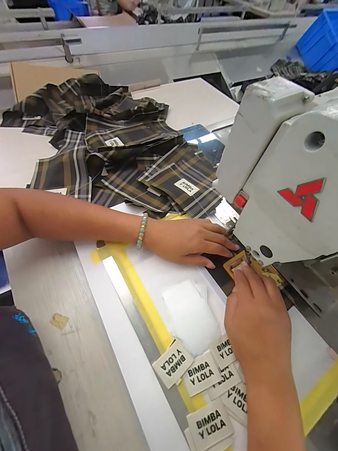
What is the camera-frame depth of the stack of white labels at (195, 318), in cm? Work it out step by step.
Edge pixels: (177, 283), (203, 352)
Real size across the view ≈ 11.5 cm
Apparent size = sqrt((203 - 177)^2 + (352 - 283)^2) = 74 px
Focal length ≈ 190 px
Distance = focal length * real size / apparent size = 190 * 11.5 / 74 = 29.5 cm
